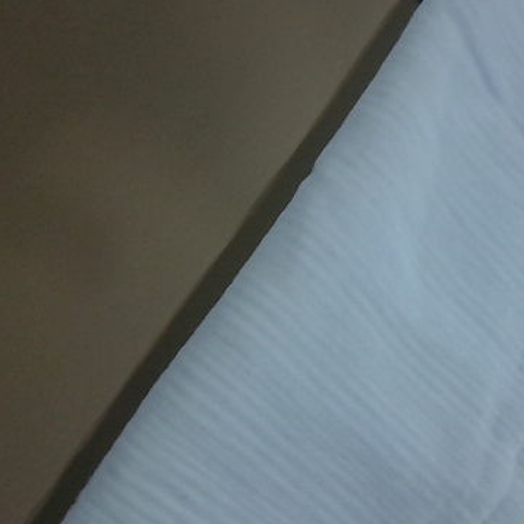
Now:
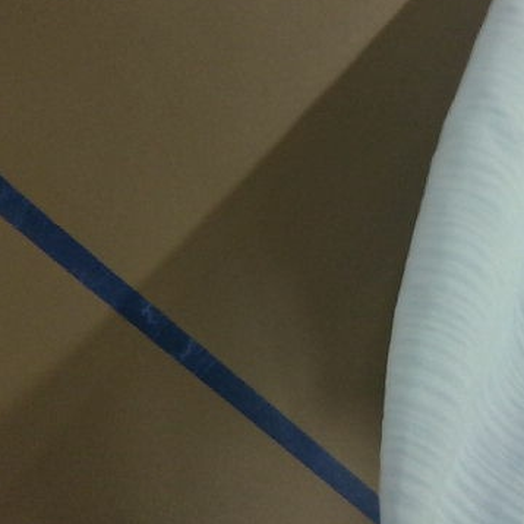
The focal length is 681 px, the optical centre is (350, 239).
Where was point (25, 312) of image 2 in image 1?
out of view
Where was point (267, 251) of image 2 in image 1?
out of view
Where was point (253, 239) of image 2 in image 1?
out of view
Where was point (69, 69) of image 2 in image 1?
out of view
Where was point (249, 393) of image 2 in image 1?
out of view
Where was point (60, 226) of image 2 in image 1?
out of view
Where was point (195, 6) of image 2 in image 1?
out of view
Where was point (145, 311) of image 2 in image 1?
out of view
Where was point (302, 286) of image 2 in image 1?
out of view
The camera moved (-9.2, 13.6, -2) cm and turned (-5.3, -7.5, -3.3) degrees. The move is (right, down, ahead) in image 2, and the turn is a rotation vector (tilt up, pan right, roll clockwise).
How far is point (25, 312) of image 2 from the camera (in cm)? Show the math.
Match in image 1: out of view, so can't triangulate
Estimated depth ≈ 23.4 cm
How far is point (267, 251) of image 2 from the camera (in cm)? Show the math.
Match in image 1: out of view, so can't triangulate
Estimated depth ≈ 26.1 cm
